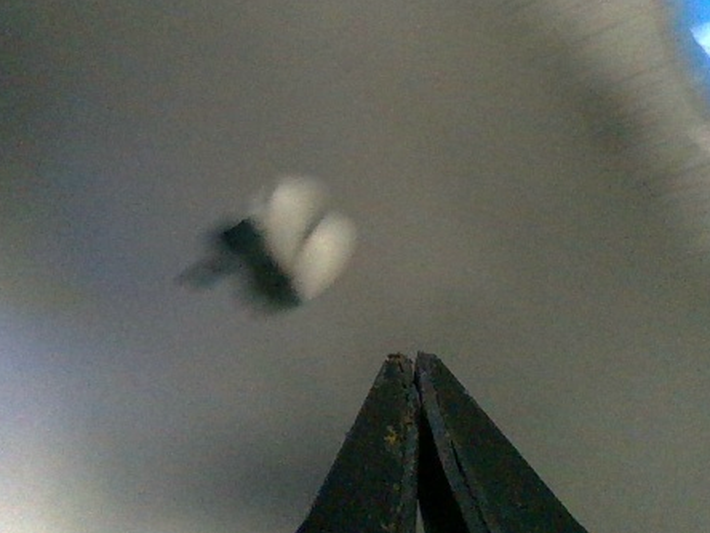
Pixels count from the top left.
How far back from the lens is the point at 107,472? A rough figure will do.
14 cm, roughly.
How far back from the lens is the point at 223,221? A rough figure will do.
16 cm, roughly.
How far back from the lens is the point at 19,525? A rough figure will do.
14 cm, roughly.
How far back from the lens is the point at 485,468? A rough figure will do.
7 cm, roughly.
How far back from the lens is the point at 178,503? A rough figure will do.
14 cm, roughly.
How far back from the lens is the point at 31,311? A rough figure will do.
15 cm, roughly.
